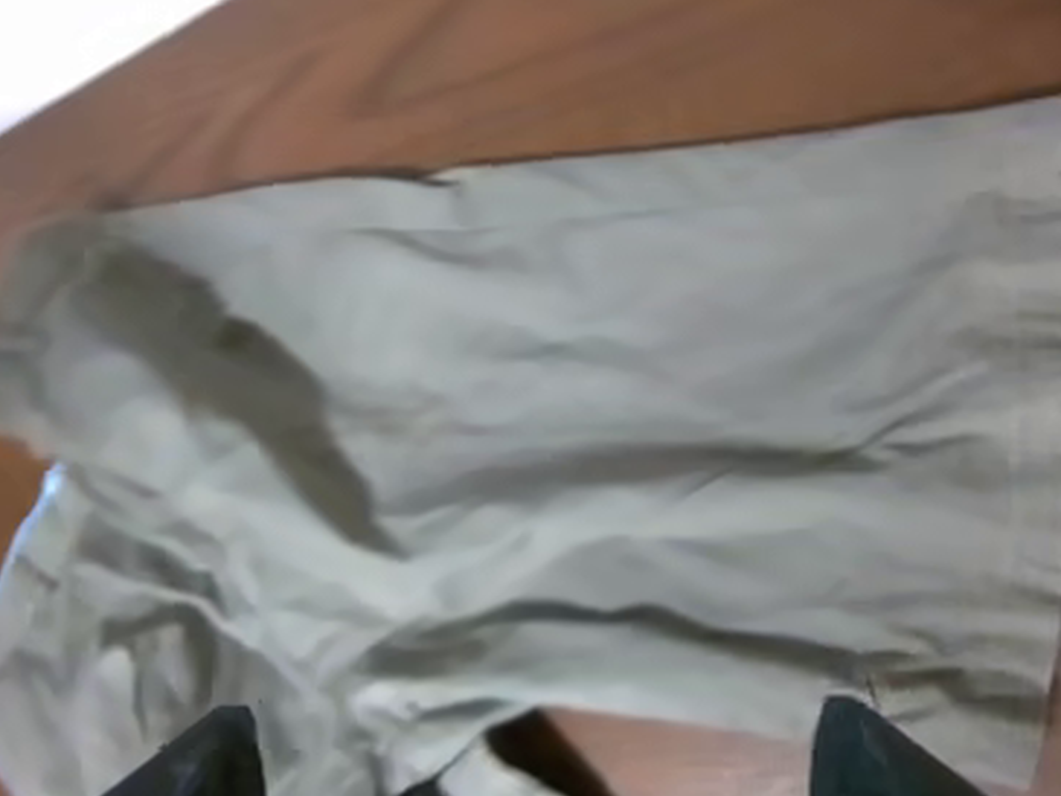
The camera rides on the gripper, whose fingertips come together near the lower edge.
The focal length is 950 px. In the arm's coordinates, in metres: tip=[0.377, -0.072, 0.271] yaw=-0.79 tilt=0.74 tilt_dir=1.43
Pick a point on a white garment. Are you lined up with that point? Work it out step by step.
White garment: pixel (591, 434)
Where the gripper would land, going straight down: (910, 627)
Offset right in the image ≈ -0.125 m
Offset up in the image ≈ 0.077 m
Image right, in the arm's axes = (cos(yaw), sin(yaw)) = (cos(-0.79), sin(-0.79)) = (0.704, -0.710)
Image up, in the arm's axes = (-sin(yaw), cos(yaw)) = (0.710, 0.704)
Move = offset right × image right + offset up × image up = -0.125 × (0.704, -0.710) + 0.077 × (0.710, 0.704) = (-0.033, 0.143) m
Target = tip + move = (0.377, -0.072) + (-0.033, 0.143) = (0.344, 0.071) m
Length of the move = √((-0.033)² + 0.143²) = 0.147 m
Lined up (within 0.02 m)? 0.147 ≥ 0.02, so no
